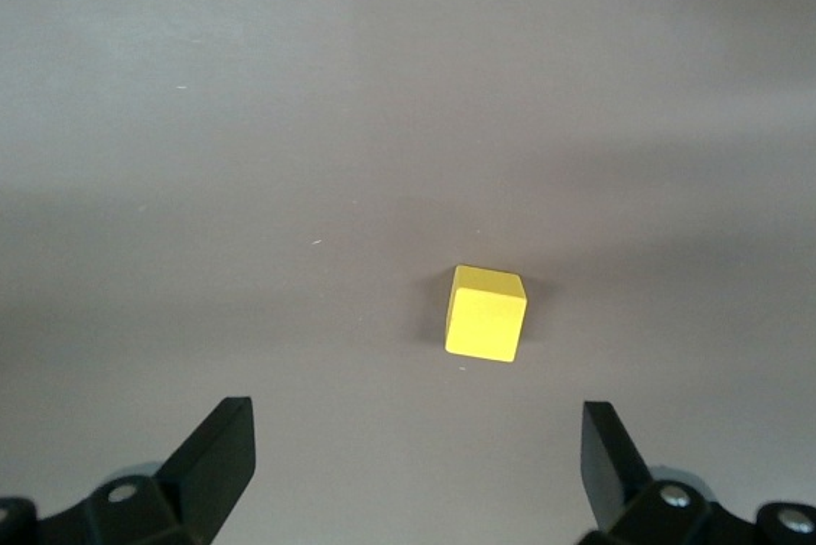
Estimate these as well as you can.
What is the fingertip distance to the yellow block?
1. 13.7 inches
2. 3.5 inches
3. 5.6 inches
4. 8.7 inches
4

